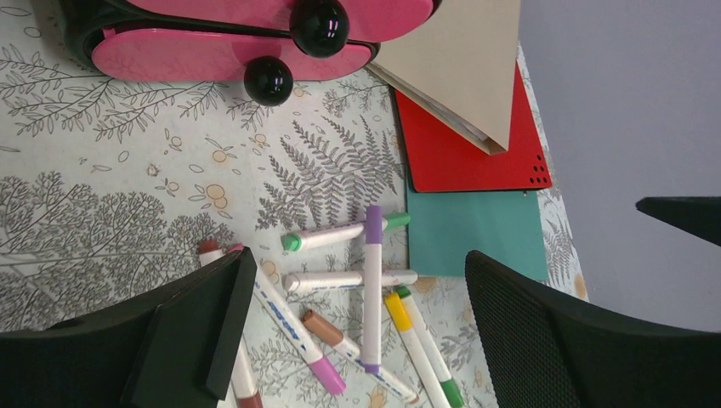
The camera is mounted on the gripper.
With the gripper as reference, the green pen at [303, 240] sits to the left.
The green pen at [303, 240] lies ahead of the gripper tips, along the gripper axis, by 6.2 cm.
